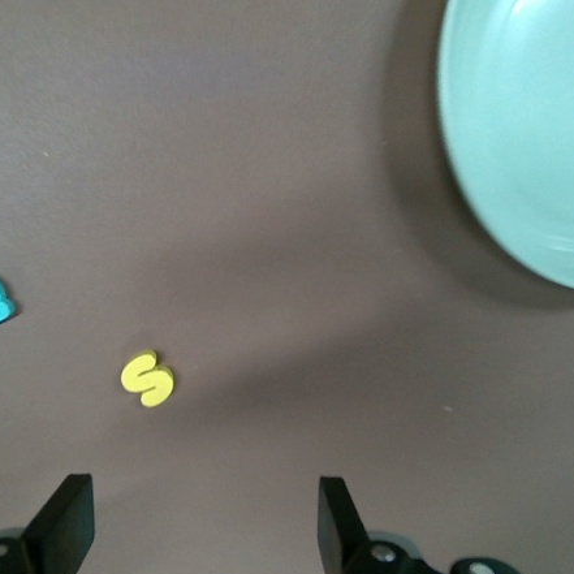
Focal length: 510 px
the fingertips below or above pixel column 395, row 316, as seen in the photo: below
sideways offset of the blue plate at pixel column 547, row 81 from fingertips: right: 6 in
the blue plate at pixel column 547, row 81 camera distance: 9 in
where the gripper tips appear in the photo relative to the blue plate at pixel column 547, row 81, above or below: below
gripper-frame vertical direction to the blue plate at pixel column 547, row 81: up
